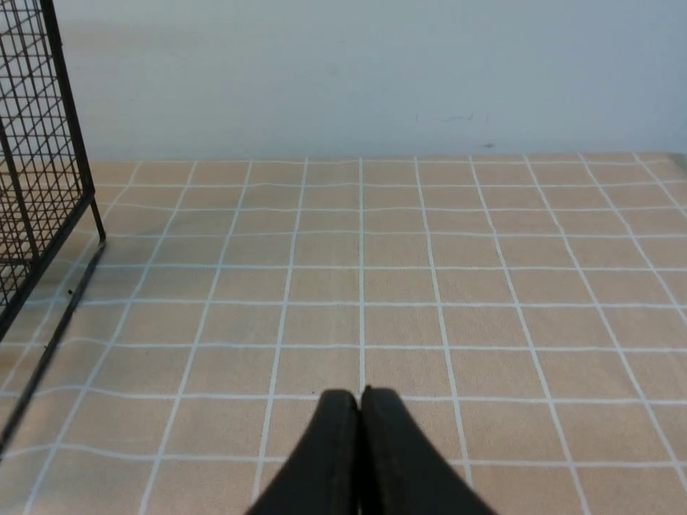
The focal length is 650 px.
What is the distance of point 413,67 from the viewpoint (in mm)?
591

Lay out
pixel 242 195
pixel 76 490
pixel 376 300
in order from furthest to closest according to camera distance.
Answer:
pixel 242 195
pixel 376 300
pixel 76 490

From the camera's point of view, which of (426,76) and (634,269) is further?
(426,76)

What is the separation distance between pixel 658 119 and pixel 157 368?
503 millimetres

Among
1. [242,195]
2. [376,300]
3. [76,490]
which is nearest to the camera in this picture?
[76,490]

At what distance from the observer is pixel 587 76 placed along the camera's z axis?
0.591 meters

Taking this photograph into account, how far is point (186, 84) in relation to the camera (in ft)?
1.989

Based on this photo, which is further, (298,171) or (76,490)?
(298,171)

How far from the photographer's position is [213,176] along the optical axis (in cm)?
59.5

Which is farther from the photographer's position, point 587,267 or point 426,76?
point 426,76

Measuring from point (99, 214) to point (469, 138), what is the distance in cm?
34.4

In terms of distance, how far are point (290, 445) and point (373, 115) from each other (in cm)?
37.2

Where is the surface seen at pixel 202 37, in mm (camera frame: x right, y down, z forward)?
(-125, -196, 582)

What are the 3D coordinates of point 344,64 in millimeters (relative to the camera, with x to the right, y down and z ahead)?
(1, -175, 590)

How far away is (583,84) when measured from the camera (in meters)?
0.596

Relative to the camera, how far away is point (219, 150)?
643mm

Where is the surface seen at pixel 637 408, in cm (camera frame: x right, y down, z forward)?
(15.9, 8.2, 35.3)

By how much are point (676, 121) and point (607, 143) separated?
63mm

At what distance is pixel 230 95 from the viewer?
61.1 cm

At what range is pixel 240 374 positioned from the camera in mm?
376

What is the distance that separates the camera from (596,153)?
0.619 meters

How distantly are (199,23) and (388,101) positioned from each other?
183 millimetres

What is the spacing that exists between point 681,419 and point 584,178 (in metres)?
0.279
